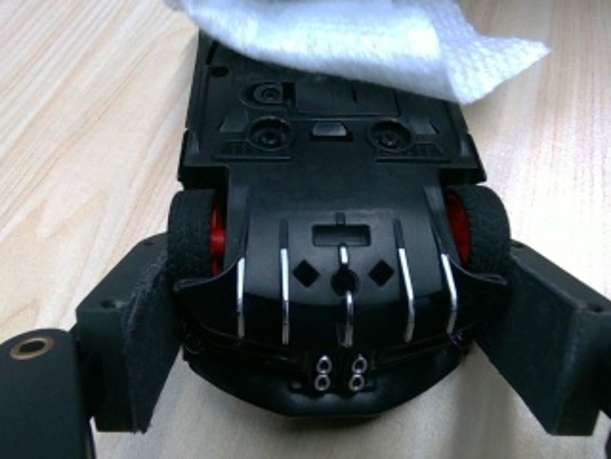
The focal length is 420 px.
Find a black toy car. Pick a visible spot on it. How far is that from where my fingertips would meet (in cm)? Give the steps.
Where the fingertips would meet: at (325, 257), depth ≈ 11.4 cm
Black toy car: at (338, 245), depth ≈ 7.2 cm
Forward = object depth − fingertip depth = 7.2 − 11.4 = -4.2 cm
Right of the fingertips ≈ -0.1 cm
Down from the fingertips ≈ -0.5 cm
Total distance = √(forward² + right² + down²) = √((-4.2)² + (-0.1)² + (-0.5)²) = 4.2 cm
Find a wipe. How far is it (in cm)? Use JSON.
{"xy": [403, 44], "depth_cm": 9.1}
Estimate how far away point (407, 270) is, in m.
0.070
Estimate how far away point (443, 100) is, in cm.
9.3
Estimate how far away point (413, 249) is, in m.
0.072
